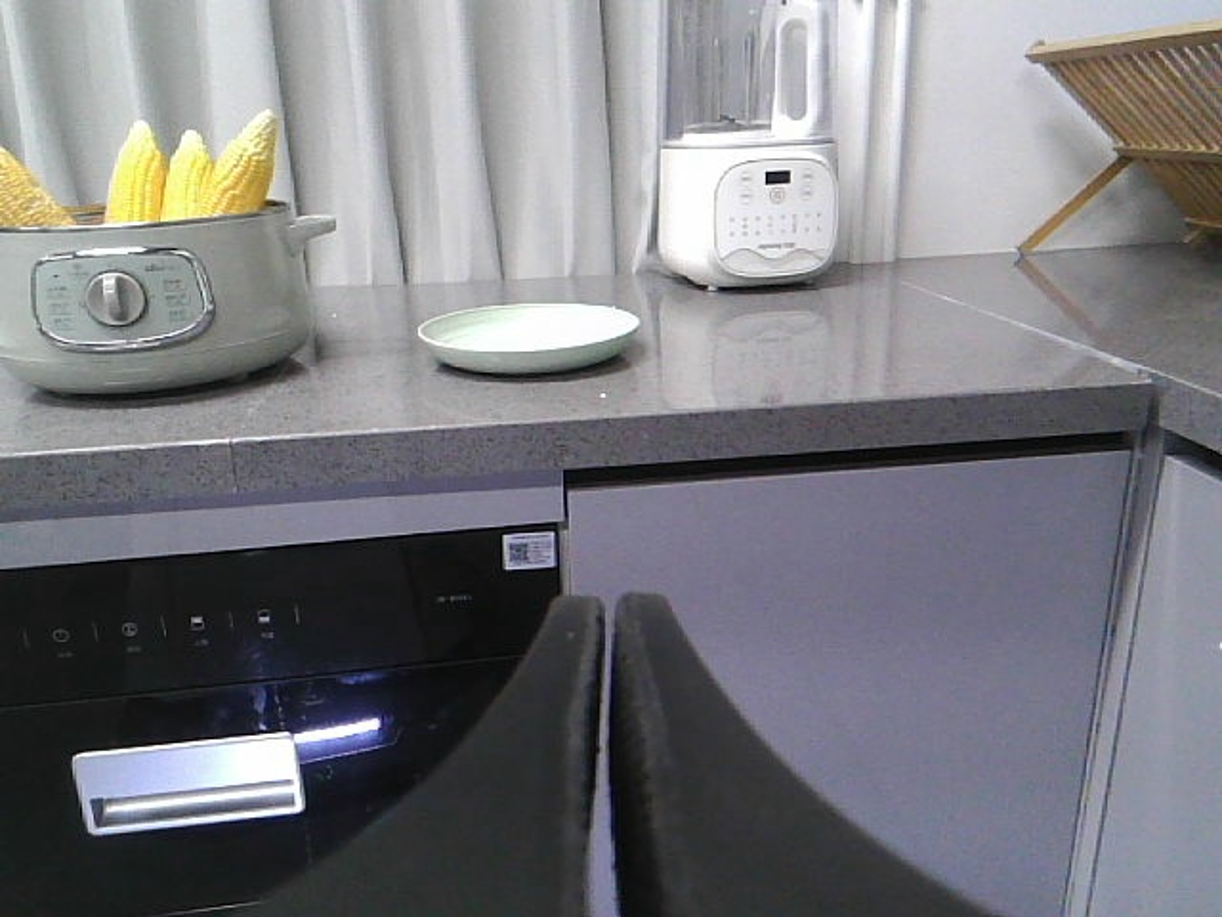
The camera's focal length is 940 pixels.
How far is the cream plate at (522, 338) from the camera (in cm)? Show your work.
Real size ≈ 18.1 cm
Edges: (425, 343), (633, 333)
Size in pixels = √((633 − 425)² + (343 − 333)²) = 208 px
Distance from the camera = focal length × real size / size in pixels = 940 × 18.1 / 208 = 81.8 cm
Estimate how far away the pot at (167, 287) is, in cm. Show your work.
Real size ≈ 12.8 cm
Edges: (162, 222), (175, 386)
Size in pixels = √((175 − 162)² + (386 − 222)²) = 165 px
Distance from the camera = focal length × real size / size in pixels = 940 × 12.8 / 165 = 72.9 cm
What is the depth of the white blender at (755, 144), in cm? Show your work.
Real size ≈ 20.0 cm
Edges: (663, 144), (833, 144)
Size in pixels = 833 − 663 = 170 px
Distance from the camera = focal length × real size / size in pixels = 940 × 20.0 / 170 = 110.6 cm
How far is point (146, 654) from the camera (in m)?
0.73
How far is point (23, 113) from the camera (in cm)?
117.0
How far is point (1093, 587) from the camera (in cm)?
79.1
